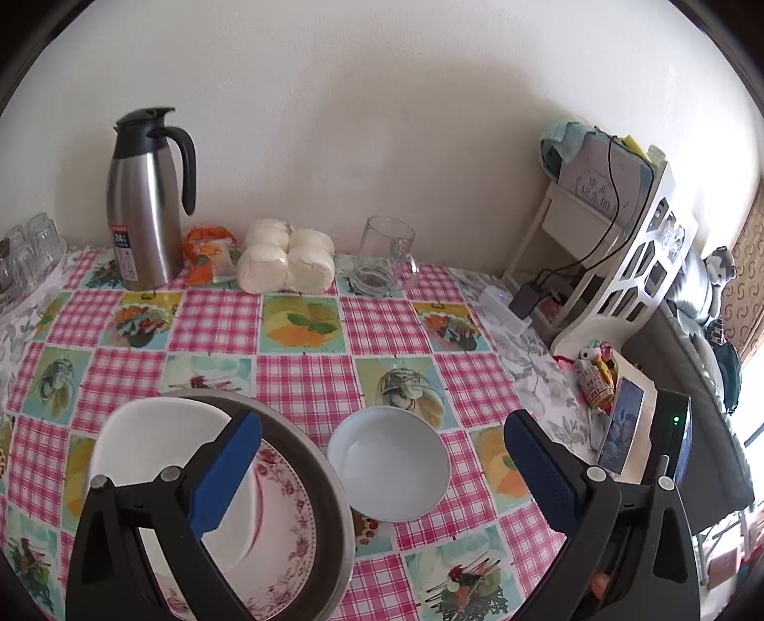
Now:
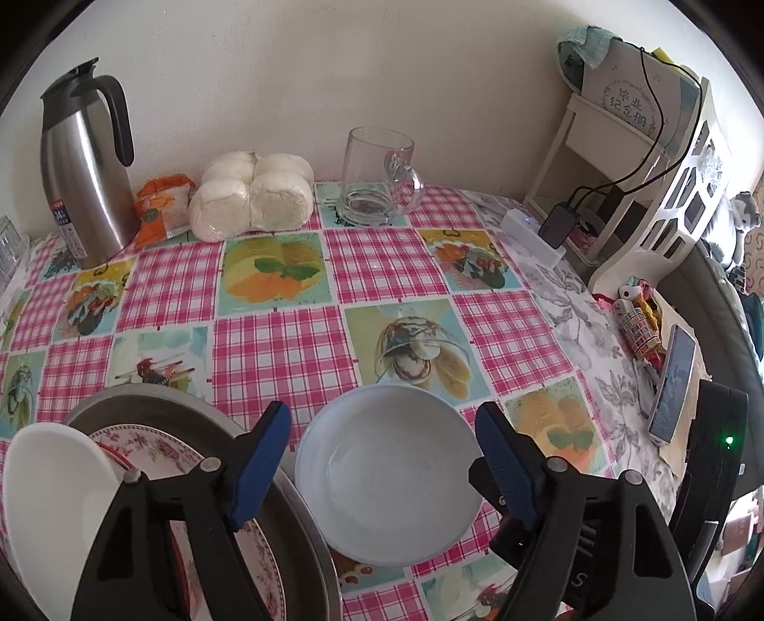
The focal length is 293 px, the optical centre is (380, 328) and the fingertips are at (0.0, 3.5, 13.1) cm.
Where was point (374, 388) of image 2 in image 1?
[380, 409]
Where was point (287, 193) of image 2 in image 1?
[317, 266]
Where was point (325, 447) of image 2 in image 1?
[345, 445]
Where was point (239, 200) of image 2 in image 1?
[280, 266]
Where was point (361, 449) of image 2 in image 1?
[368, 450]
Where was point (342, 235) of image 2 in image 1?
[354, 302]
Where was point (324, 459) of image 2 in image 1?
[344, 453]
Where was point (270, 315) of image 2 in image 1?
[301, 357]
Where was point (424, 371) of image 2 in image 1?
[410, 407]
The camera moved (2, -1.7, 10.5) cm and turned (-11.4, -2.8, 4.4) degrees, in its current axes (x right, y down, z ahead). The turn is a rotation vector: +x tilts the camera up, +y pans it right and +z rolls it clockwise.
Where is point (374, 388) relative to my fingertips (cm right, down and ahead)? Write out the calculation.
In image 1: (380, 409)
Lens distortion: small
Without the rotation = (380, 409) rotated by (11.4, 2.8, -4.4) degrees = (398, 348)
Shift in y = 348 - 388 = -40 px
Pixels from centre = 348 - 328 = 20 px
Depth = (focal length × move down - pixels from centre × move ahead) / shift = (293 × (-1.7) - 20 × 10.5) / (-40) = (-498.1 - 210) / (-40) = -708.1 / (-40) = 17.7 cm
Right of the camera = (x - centre x) × depth / focal length = (374 - 380) × 17.7 / 293 = -0.4 cm
Down from the camera = (y - centre y) × depth / focal length = (388 - 328) × 17.7 / 293 = 3.6 cm
From the fingertips = (right, down, depth) - fingertips = (-0.4, 3.6, 17.7) - (0.0, 3.5, 13.1) = (-0.4, 0.1, 4.6) cm
Between the fingers? no
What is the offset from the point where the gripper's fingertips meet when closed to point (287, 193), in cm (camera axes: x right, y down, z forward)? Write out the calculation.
In image 1: (317, 266)
Lens distortion: too large to triangulate
Estimated depth ≈ 28.3 cm
Right of the camera ≈ -10.2 cm
Down from the camera ≈ -14.6 cm
From the fingertips = (right, down, depth) - fingertips = (-10.2, -14.6, 28.3) - (0.0, 3.5, 13.1) = (-10.2, -18.1, 15.2) cm
Between the fingers? no
